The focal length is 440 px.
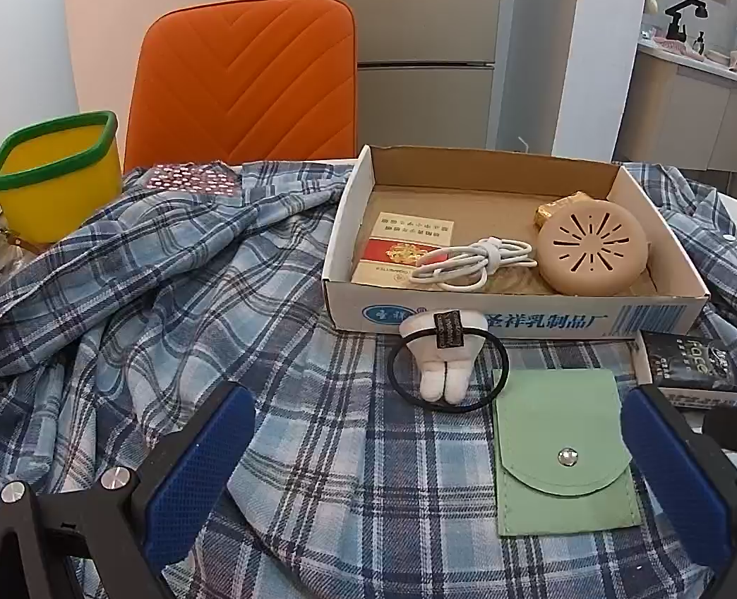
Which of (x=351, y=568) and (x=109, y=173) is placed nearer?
(x=351, y=568)

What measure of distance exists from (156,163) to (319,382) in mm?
498

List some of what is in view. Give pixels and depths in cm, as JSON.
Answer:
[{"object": "green pouch", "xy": [560, 452], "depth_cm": 18.5}]

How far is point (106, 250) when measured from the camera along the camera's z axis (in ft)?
0.85

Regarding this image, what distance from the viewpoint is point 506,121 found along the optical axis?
1467mm

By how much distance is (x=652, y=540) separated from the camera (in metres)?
0.15

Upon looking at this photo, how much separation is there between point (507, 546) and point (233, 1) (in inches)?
24.73

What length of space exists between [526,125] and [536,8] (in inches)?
16.40

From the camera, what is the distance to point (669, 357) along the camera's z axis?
0.20m

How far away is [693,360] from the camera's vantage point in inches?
7.78

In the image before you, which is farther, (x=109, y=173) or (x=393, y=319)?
(x=109, y=173)

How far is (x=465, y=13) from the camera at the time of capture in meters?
0.83

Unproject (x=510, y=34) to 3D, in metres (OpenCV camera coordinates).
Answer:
(0.487, -0.960, 1.297)

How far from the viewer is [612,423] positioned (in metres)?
0.19

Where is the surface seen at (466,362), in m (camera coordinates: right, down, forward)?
(0.050, 0.033, 0.221)

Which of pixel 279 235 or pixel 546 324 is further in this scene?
pixel 279 235

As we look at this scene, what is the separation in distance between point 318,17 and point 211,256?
333 mm

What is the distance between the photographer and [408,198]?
368 mm
